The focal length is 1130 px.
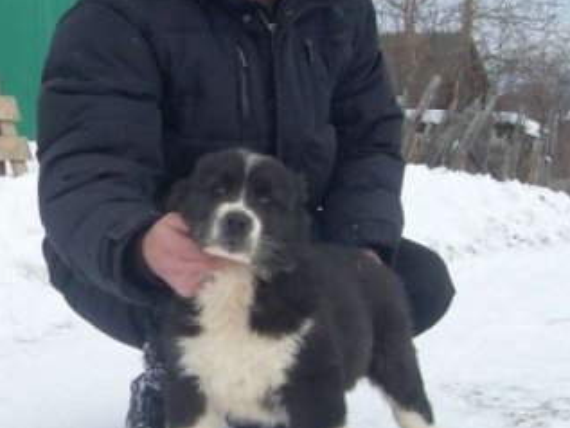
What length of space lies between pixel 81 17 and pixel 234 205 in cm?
99

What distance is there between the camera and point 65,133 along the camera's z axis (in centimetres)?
341

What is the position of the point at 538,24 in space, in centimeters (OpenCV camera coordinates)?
(409, -306, 1857)

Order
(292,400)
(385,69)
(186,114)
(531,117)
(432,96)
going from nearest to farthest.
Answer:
1. (292,400)
2. (186,114)
3. (385,69)
4. (432,96)
5. (531,117)

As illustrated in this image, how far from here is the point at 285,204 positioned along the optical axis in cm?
303

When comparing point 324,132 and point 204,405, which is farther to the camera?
point 324,132

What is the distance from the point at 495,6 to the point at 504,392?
1340 cm

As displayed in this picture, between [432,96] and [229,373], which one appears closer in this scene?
[229,373]

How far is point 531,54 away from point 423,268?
17.3 m

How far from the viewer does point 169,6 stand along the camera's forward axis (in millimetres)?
3515

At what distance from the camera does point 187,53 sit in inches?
138

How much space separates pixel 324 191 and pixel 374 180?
0.18 m

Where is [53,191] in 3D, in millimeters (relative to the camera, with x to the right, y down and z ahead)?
(-691, -67, 3337)

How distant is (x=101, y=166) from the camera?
3.25 m

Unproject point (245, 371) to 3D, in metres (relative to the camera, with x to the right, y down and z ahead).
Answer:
(-0.11, 0.42, 3.00)

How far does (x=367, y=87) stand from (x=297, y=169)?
0.55m

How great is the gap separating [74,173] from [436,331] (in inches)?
127

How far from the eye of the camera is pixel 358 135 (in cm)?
405

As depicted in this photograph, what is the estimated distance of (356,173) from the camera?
3898mm

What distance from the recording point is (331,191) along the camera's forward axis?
3.90m

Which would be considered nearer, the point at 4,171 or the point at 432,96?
the point at 4,171

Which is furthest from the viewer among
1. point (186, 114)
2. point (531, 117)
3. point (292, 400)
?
point (531, 117)

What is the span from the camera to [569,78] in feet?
69.4
